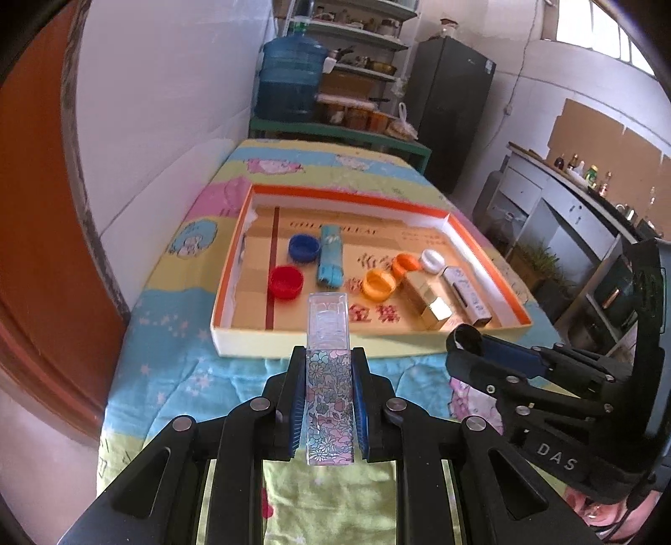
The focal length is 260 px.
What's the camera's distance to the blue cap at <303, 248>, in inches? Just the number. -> 10.1
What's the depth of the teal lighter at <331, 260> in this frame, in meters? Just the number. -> 0.245
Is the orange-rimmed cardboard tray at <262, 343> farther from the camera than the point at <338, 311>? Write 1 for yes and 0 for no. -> 1
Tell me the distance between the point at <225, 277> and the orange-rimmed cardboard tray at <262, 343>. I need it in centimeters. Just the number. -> 6.3
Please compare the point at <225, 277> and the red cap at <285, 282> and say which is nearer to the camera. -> point at <225, 277>
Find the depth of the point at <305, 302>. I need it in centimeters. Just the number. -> 22.3
